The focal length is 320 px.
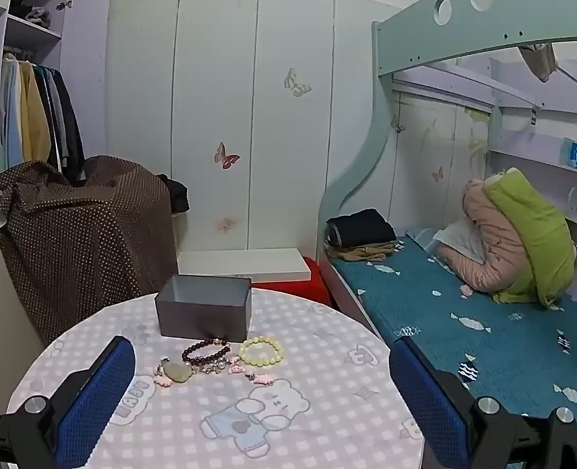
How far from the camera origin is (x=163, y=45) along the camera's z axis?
4.141 feet

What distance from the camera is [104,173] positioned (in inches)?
46.34

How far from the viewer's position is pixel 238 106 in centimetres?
144.0

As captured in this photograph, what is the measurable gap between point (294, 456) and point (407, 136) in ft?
5.551

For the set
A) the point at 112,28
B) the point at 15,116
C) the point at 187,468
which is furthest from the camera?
the point at 112,28

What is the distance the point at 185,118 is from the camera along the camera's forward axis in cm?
141.0

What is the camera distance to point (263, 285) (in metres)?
1.398

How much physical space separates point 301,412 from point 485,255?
1.231m

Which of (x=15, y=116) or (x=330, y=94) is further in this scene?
(x=330, y=94)

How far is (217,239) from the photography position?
1636mm

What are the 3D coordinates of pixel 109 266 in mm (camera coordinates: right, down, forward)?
(-503, 86, 787)

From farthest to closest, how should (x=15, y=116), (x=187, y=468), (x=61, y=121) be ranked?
1. (x=61, y=121)
2. (x=15, y=116)
3. (x=187, y=468)

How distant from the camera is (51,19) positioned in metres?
0.974

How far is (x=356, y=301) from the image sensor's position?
3.894ft

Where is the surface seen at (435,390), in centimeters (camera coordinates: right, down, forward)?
(4.3, 4.4, 7.6)

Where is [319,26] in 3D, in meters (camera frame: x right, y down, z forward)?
(0.179, -1.064, 1.367)

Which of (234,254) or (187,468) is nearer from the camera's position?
(187,468)

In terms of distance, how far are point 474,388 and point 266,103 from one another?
1.448 meters

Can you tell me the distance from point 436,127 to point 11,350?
2244mm

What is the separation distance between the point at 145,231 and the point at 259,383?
755 millimetres

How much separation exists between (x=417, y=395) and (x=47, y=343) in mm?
1252

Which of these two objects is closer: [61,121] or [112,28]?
[61,121]

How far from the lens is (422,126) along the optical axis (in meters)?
1.616
